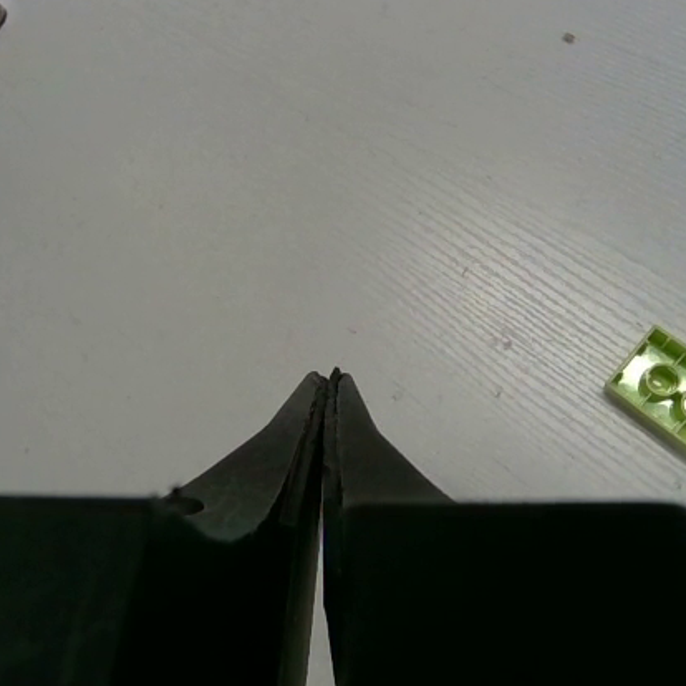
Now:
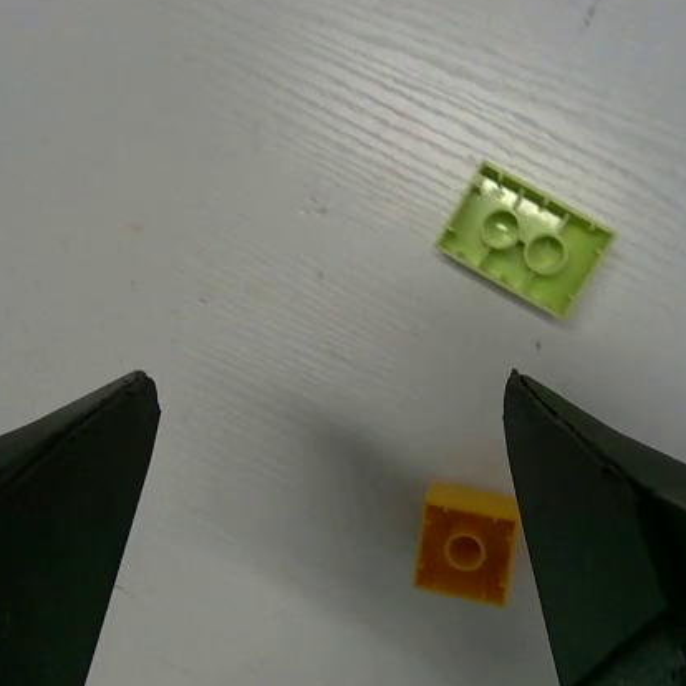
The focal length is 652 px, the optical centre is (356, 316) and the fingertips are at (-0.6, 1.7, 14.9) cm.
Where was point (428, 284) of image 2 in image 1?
[589, 416]
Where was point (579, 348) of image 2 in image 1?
out of view
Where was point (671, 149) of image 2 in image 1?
out of view
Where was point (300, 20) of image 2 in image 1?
[514, 201]
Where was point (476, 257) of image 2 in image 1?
[640, 398]
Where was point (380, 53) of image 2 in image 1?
[573, 235]
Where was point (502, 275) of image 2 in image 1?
[660, 416]
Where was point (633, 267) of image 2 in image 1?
out of view
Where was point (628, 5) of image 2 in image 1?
out of view
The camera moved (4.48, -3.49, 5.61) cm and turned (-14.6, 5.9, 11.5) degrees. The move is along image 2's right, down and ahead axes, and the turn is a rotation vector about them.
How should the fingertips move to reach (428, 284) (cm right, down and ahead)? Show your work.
Match in image 1: (589, 416)
Lens distortion: small
With the camera's turn undone = (589, 416) rotated by (14.6, -5.9, -11.5) degrees = (514, 209)
Shift in x = 514 - 428 = 86 px
Pixels from centre = 514 - 356 = 158 px
Depth = (focal length * move right - pixels from centre * move ahead) / shift = (652 * 4.48 - 158 * 5.61) / 86 = (2920.96 - 886.38) / 86 = 2034.58 / 86 = 23.7 cm
Right of the camera = (x - centre x) * depth / focal length = (428 - 356) * 23.7 / 652 = 2.6 cm
Down from the camera = (y - centre y) * depth / focal length = (284 - 316) * 23.7 / 652 = -1.2 cm
Offset = (right, down, depth) - fingertips = (2.6, -1.2, 23.7) - (-0.6, 1.7, 14.9) = (3.2, -2.9, 8.8) cm
Between the fingers? no
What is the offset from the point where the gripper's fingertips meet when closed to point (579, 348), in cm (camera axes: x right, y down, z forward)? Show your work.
Match in image 1: out of view, so can't triangulate
Estimated depth: about 22.3 cm
Right of the camera = (x - centre x) * depth / focal length = (579 - 356) * 22.3 / 652 = 7.6 cm
Down from the camera = (y - centre y) * depth / focal length = (348 - 316) * 22.3 / 652 = 1.1 cm
Offset = (right, down, depth) - fingertips = (7.6, 1.1, 22.3) - (-0.6, 1.7, 14.9) = (8.2, -0.6, 7.4) cm
Between the fingers? no
